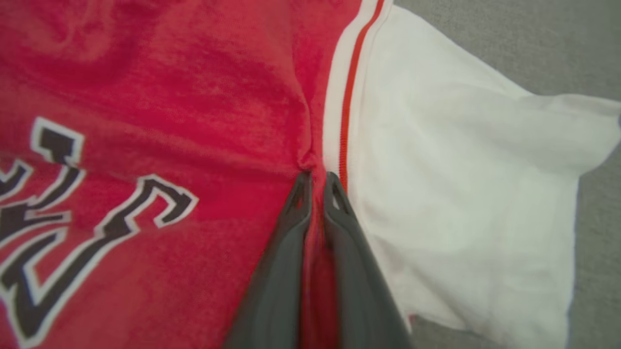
(1) Distance of the spot at x=492, y=82 relative to the spot at x=433, y=42? I need it in inches. Just the number.
Solution: 1.4
(2) Distance between the spot at x=535, y=133 and the spot at x=476, y=39 please
I need it in inches. Just the number.
Solution: 2.3
(3) Which is at a greater distance from the camera, the spot at x=476, y=39 or the spot at x=510, y=146?
Solution: spot at x=476, y=39
(4) Depth to the spot at x=535, y=133, please. I need it in inches. Just the number.
Solution: 4.0
(5) Give the depth of the spot at x=420, y=28 relative to the camera. I need it in inches. Just the number.
Solution: 4.9
